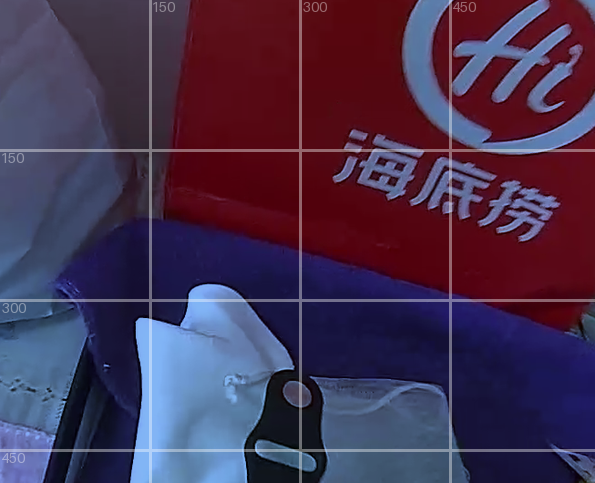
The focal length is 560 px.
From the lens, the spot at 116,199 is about 246 millimetres away.
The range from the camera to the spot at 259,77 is 204 millimetres.
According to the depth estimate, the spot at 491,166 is 221 millimetres from the camera.
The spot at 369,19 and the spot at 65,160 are 123 millimetres apart.
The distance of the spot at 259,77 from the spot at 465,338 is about 154 millimetres.
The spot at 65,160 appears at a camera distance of 205 millimetres.
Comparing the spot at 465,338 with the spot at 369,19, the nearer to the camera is the spot at 369,19.
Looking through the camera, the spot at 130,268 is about 219 millimetres away.
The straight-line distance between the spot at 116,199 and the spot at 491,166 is 162 millimetres.
